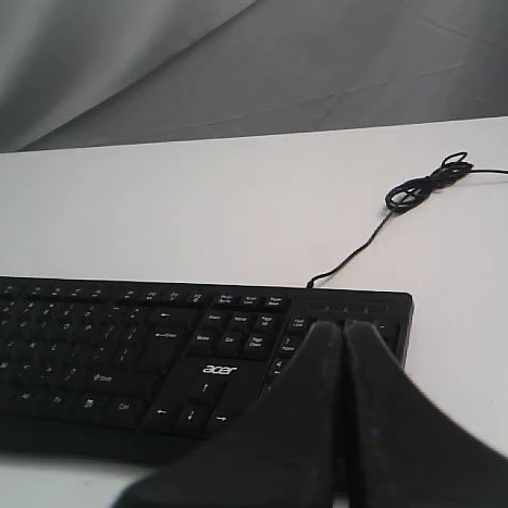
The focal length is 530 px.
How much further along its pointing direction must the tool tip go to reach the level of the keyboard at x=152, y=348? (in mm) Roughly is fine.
220

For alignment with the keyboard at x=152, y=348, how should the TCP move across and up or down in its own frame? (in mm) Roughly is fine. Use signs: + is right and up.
(-124, -126)

